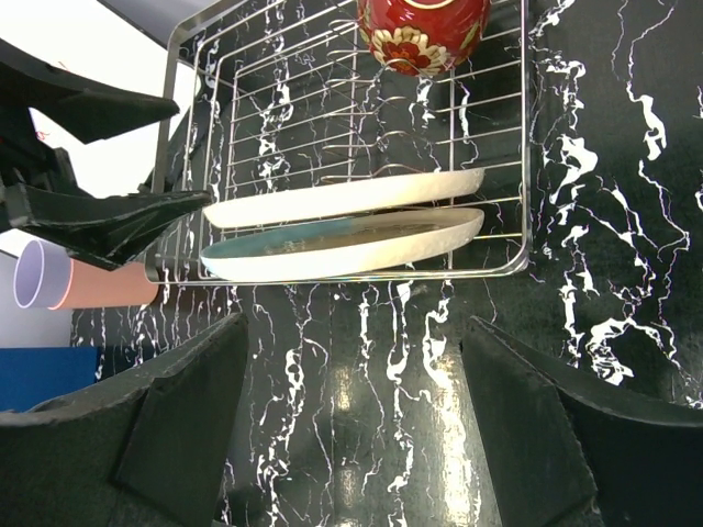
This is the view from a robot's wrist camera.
I need to center on the glossy red bowl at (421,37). Shift left or right?
Right
What distance separates the glossy red bowl from the camera?
335 mm
What's the z-distance of the dish rack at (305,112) from the camera?
522 mm
Does aligning the hand with the dish rack involve moving right? Reply YES or NO.
NO
